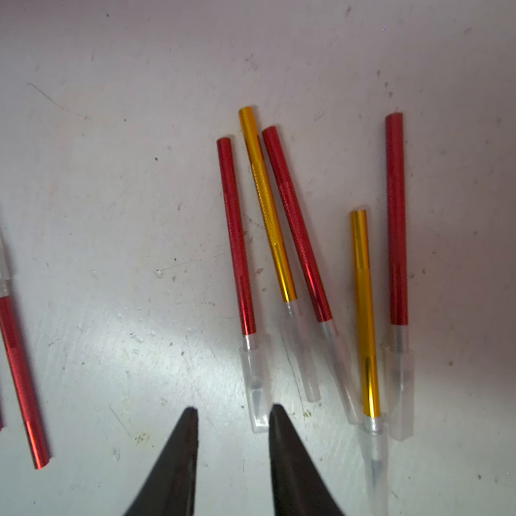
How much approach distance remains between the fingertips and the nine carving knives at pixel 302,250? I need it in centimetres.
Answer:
approx. 7.1 cm
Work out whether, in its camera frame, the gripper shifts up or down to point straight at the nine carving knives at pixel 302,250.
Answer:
up
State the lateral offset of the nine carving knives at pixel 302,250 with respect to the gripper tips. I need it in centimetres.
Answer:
3.3 cm to the right
